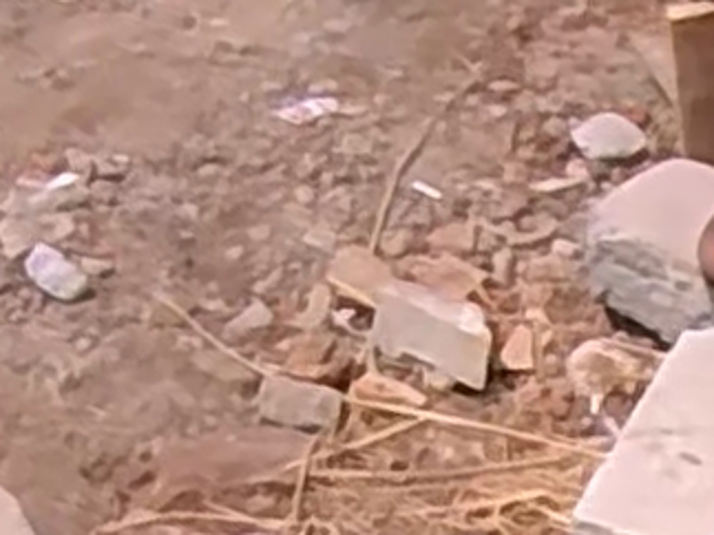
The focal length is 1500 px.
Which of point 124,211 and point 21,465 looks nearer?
point 21,465

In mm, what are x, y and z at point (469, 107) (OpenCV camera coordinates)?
(167, -236, 2215)

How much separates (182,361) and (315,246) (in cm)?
29.1

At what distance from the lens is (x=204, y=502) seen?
4.253 ft

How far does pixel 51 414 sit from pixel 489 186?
2.388 ft

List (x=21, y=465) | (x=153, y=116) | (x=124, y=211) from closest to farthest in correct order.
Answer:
(x=21, y=465) < (x=124, y=211) < (x=153, y=116)

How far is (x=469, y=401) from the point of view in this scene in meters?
1.50

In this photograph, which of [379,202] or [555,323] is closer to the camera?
[555,323]

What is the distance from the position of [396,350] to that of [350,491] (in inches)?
9.96

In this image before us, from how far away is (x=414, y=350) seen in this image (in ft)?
5.06

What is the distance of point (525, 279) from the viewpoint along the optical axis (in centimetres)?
171.9

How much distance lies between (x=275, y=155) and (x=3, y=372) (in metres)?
0.64

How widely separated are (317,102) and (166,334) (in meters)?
0.74

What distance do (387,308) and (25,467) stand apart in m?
0.41

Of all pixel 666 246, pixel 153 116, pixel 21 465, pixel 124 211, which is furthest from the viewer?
pixel 153 116

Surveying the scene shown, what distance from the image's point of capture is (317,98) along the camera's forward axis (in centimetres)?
228.5

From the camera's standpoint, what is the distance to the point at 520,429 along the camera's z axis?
4.755ft

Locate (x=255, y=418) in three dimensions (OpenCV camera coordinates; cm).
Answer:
(-9.9, 14.8, 146.1)

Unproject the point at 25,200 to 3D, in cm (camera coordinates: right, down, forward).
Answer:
(-42.5, -8.6, 195.7)

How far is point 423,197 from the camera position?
194.1 cm

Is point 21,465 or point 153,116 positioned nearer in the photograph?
point 21,465

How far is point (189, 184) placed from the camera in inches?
78.61

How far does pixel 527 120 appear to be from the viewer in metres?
2.16
